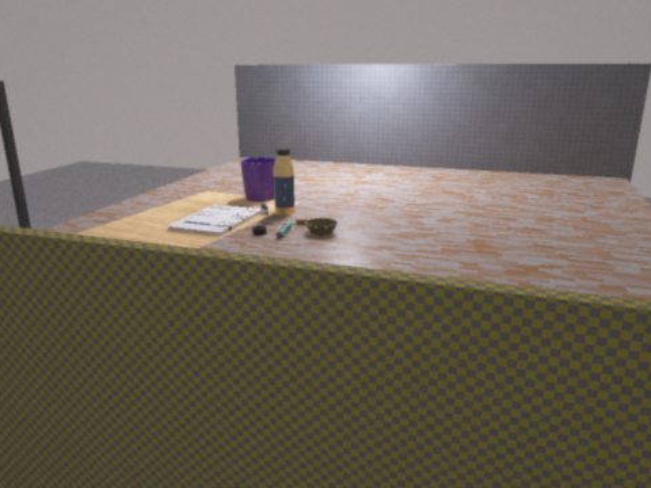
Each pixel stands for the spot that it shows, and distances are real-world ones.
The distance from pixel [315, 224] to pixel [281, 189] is 140 mm.
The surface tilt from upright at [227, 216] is 90°.
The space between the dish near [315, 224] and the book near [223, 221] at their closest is 145 mm.
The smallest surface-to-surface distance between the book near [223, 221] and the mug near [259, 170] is 85 mm.
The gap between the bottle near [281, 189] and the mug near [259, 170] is 80 mm.
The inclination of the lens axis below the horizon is 19°.
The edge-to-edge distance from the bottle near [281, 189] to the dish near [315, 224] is 119 mm.
